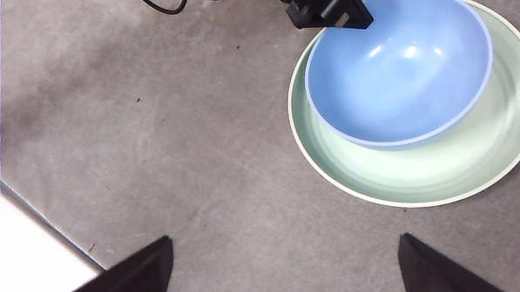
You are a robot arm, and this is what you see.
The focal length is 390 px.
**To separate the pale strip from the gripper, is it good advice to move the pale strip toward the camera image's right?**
no

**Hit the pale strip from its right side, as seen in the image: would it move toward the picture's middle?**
no

